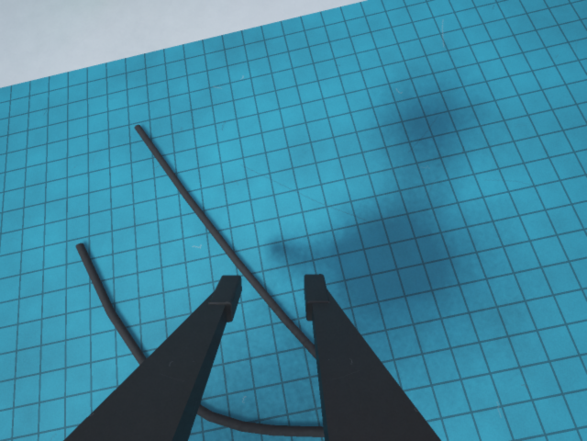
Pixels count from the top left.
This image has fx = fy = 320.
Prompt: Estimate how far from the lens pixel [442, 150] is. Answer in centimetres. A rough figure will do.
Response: About 22 cm

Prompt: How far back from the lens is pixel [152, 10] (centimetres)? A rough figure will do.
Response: About 128 cm

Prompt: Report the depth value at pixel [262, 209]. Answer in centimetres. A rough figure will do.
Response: About 22 cm

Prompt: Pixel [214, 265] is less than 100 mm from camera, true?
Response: No

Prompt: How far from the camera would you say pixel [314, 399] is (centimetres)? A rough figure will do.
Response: About 18 cm

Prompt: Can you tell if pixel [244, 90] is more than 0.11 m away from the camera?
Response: Yes

